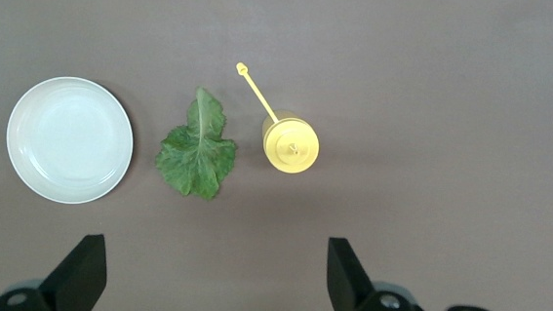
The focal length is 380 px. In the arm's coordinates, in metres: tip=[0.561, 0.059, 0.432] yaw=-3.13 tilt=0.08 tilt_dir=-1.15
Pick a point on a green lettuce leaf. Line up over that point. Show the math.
Green lettuce leaf: pixel (194, 159)
Spot straight below the gripper: (244, 136)
Gap right in the image ≈ -0.078 m
Gap up in the image ≈ -0.033 m
Image right, in the arm's axes = (cos(yaw), sin(yaw)) = (cos(-3.13), sin(-3.13)) = (-1.000, -0.012)
Image up, in the arm's axes = (-sin(yaw), cos(yaw)) = (0.012, -1.000)
Move = gap right * image right + gap up * image up = -0.078 * (-1.000, -0.012) + (-0.033) * (0.012, -1.000) = (0.078, 0.034) m
New position = tip + move = (0.561, 0.059) + (0.078, 0.034) = (0.639, 0.093) m
Distance to move = sqrt(0.078^2 + 0.034^2) = 0.085 m
Lined up before moving (within 0.02 m)? 0.085 >= 0.02, so no
